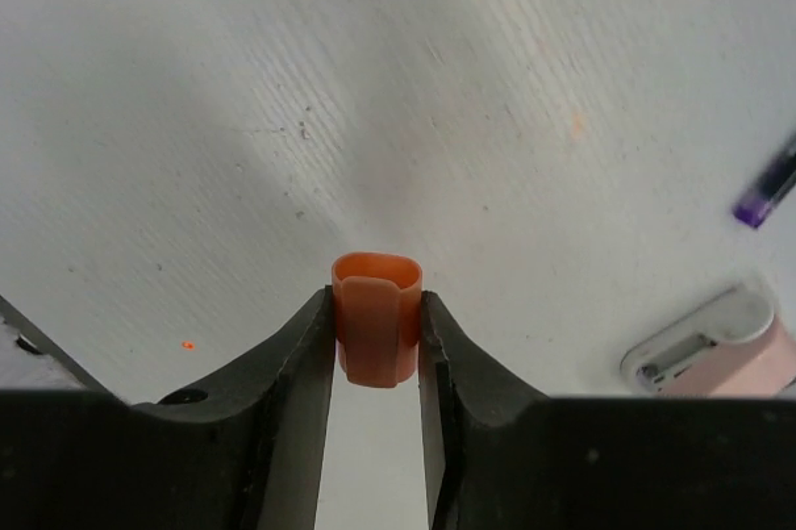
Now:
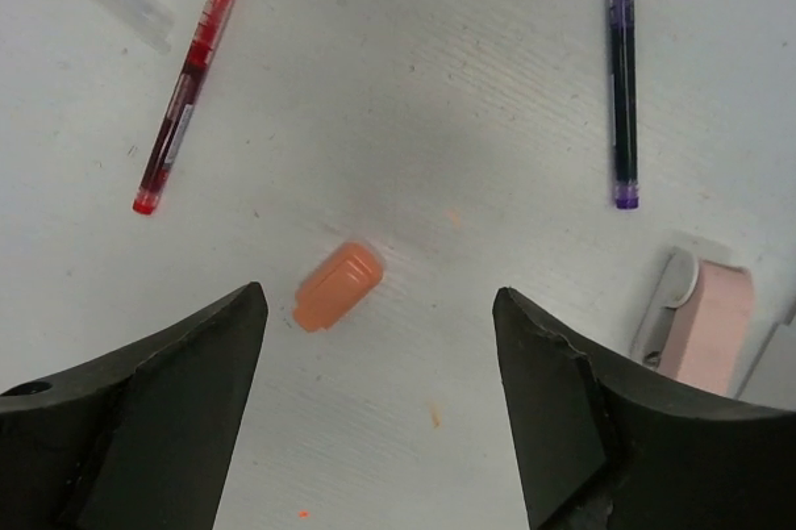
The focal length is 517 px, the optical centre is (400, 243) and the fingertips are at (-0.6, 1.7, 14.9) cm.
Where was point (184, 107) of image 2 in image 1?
out of view
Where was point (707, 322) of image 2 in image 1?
[753, 377]
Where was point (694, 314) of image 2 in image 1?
[744, 362]
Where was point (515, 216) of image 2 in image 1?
[634, 164]
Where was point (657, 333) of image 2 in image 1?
[672, 351]
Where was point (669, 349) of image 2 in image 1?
[688, 377]
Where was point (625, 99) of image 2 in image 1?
out of view
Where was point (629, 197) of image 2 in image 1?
[758, 215]
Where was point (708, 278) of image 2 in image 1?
[777, 335]
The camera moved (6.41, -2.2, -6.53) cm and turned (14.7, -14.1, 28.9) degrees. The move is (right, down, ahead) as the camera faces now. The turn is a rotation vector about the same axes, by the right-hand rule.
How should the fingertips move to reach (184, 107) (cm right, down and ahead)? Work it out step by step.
Match in image 1: out of view, so can't triangulate
Depth ≈ 23.2 cm
Right of the camera = (x - centre x) * depth / focal length = (184 - 400) * 23.2 / 517 = -9.7 cm
Down from the camera = (y - centre y) * depth / focal length = (107 - 243) * 23.2 / 517 = -6.1 cm
Offset = (right, down, depth) - fingertips = (-9.7, -6.1, 23.2) - (-0.6, 1.7, 14.9) = (-9.1, -7.8, 8.3) cm
Between the fingers? no
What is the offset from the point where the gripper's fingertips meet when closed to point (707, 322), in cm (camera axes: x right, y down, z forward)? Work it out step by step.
Match in image 1: (753, 377)
Lens distortion: small
Corrected for the turn = (753, 377) rotated by (-14.7, 14.1, -28.9) degrees = (1084, 282)
Shift in x = 1084 - 707 = 377 px
Pixels from centre = 1084 - 400 = 684 px
Depth = (focal length * move right - pixels from centre * move ahead) / shift = (517 * 6.41 - 684 * (-6.53)) / 377 = (3313.97 - (-4466.52)) / 377 = 7780.49 / 377 = 20.6 cm
Right of the camera ≈ 12.4 cm
Down from the camera ≈ 3.2 cm
Offset = (right, down, depth) - fingertips = (12.4, 3.2, 20.6) - (-0.6, 1.7, 14.9) = (13.0, 1.5, 5.7) cm
Between the fingers? no
